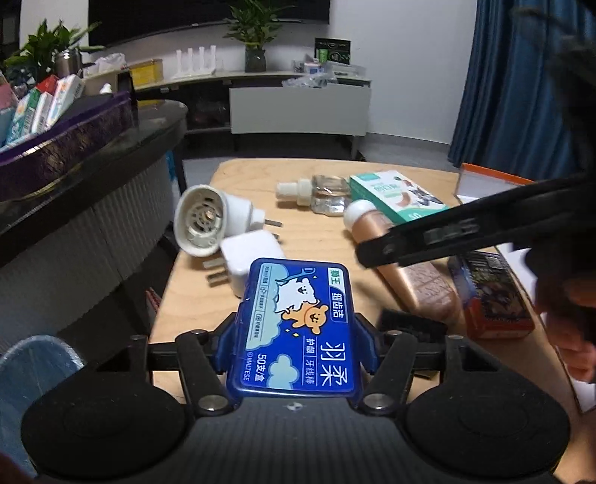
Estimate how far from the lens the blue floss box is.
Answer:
roughly 12.5 cm
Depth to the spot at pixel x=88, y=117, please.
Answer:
roughly 25.2 cm
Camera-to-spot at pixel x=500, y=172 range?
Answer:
roughly 31.8 cm
